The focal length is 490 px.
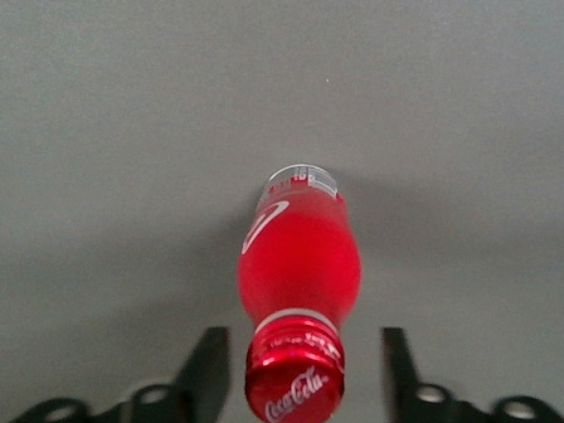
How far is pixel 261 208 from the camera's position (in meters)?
0.241

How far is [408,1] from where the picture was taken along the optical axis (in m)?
0.268

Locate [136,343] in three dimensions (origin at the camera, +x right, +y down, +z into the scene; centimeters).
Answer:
(-9.4, 8.5, 33.0)

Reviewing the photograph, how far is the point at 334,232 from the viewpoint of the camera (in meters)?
0.190

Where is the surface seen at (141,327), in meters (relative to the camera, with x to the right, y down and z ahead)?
(-0.090, 0.075, 0.328)

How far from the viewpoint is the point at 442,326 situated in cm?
32.3

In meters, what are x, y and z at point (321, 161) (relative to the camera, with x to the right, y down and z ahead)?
(0.025, -0.031, 0.295)

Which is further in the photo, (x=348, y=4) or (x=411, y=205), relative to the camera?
(x=411, y=205)

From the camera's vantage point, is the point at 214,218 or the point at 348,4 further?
the point at 214,218

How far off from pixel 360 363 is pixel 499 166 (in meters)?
0.159

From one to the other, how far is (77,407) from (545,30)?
300 millimetres

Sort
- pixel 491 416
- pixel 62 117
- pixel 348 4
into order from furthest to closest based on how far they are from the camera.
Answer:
pixel 62 117
pixel 348 4
pixel 491 416

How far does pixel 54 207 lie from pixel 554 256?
320 mm

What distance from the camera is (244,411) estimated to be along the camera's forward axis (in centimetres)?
34.2

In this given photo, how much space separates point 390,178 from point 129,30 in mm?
176

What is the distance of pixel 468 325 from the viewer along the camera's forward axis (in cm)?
32.2

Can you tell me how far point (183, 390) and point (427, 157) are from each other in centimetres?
22.1

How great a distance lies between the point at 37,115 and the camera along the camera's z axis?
29.3cm

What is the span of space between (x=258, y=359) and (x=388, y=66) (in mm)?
207

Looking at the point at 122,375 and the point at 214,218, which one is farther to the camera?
the point at 122,375

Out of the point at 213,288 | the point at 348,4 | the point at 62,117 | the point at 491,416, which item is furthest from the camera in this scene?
the point at 213,288

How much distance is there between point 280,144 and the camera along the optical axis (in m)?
0.293

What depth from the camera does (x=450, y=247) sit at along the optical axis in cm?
30.7
